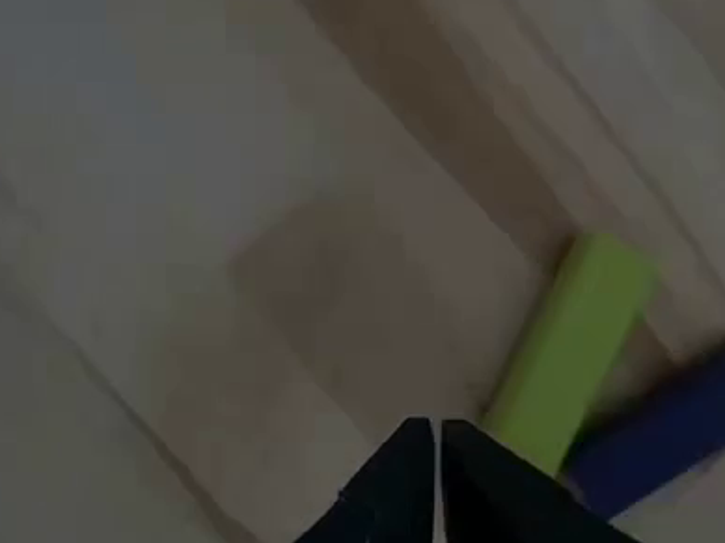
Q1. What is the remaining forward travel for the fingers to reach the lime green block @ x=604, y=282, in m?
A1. 0.067 meters more.

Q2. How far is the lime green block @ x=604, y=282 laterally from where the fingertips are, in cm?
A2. My estimate is 5.2 centimeters right.

